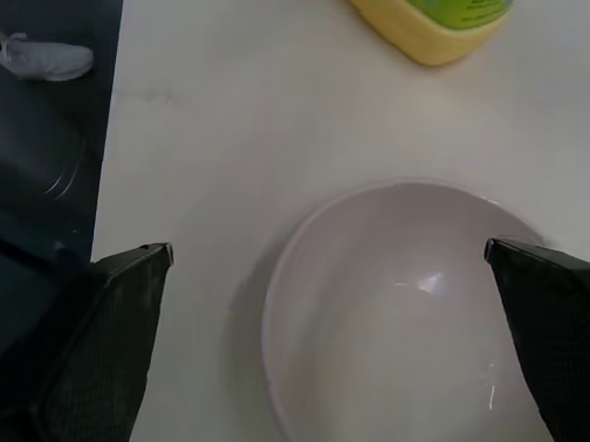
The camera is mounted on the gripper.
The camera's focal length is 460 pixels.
Compute the norm of the vector from the spot at (x=225, y=315) to the spot at (x=453, y=59). Give it in cm. -> 20.3
From where the camera stands, is the spot at (x=480, y=5) or the spot at (x=206, y=392) closer? -> spot at (x=206, y=392)
When you look at this picture and think about how far things are from the camera, which would you say is nearer, the spot at (x=352, y=19) or the spot at (x=225, y=315)? -> spot at (x=225, y=315)
Along the viewing direction, how far away is the spot at (x=434, y=82)? Give it in cm. -> 27.4
Please determine how far apart the spot at (x=480, y=5) and the spot at (x=434, y=82) are. Give it in cm. -> 5.0
Distance of the spot at (x=385, y=15) from camera < 10 cm? Answer yes or no. -> No.
What's the distance to the spot at (x=453, y=59) from the camera position? Give it in cm. -> 27.7
